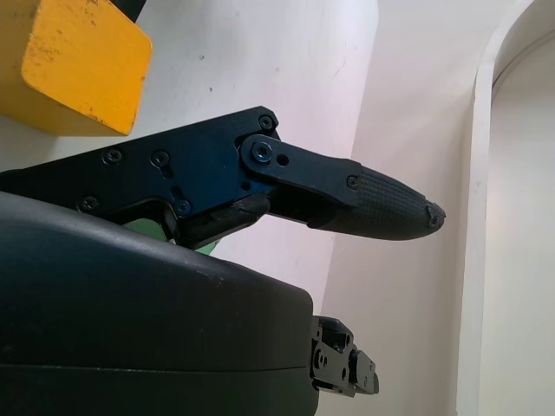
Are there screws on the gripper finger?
Yes, several screws are visible.

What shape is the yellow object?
It is a boxy block with rounded corners.

In this picture, how far from the camera is the surface at 418,134, in millimetres? A rough figure will do.
~816 mm.

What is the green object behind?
Behind the black gripper

